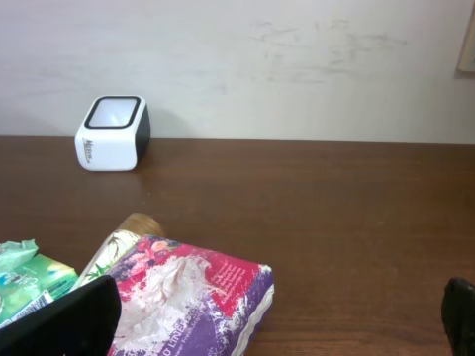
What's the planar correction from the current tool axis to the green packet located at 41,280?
20.4 cm to the left, then 12.3 cm down.
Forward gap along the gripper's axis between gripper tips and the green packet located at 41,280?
13.8 cm.
